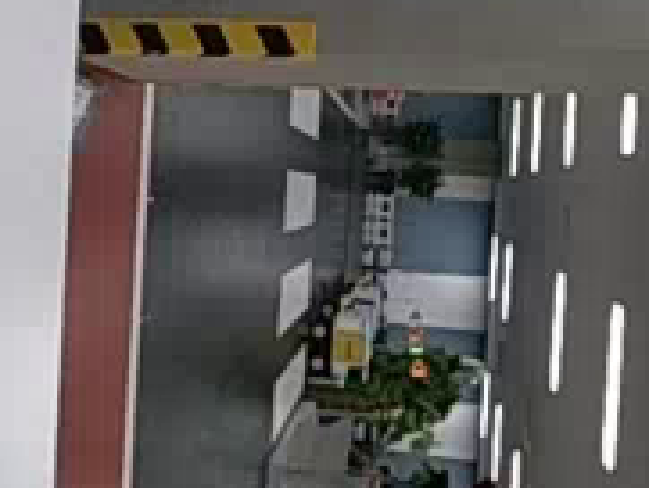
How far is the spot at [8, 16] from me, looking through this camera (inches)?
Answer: 21.2
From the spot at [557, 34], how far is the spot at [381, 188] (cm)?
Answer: 1168.0
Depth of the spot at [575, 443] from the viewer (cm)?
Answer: 781.7
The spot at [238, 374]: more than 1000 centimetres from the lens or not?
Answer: No
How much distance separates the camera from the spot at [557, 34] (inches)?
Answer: 82.9
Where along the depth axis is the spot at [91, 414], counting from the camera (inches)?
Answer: 110.2
